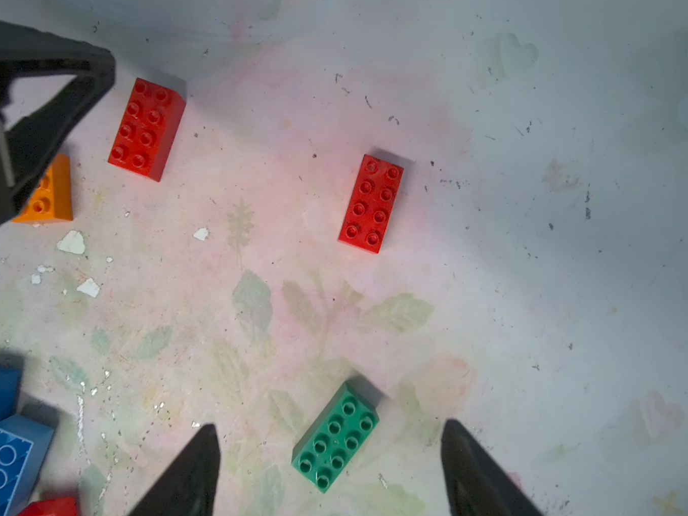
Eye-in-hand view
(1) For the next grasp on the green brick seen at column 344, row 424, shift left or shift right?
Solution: right
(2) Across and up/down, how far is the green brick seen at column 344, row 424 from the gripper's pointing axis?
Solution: right by 0.016 m and down by 0.134 m
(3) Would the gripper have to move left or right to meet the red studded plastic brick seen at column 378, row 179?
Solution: right
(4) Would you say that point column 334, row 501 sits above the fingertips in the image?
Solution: no
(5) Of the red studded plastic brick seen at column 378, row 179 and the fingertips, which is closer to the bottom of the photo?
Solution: the fingertips
